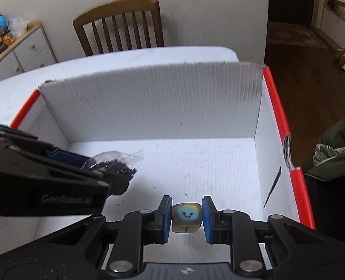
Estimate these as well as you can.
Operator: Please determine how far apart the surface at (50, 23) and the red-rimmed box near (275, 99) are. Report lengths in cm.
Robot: Around 137.6 cm
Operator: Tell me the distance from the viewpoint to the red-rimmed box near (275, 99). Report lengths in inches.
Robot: Around 6.6 in
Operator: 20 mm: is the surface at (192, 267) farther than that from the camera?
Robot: Yes
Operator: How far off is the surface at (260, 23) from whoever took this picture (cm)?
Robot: Around 101.5 cm
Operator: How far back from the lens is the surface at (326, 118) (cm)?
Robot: Around 124.9 cm
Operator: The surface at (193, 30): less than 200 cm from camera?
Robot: Yes
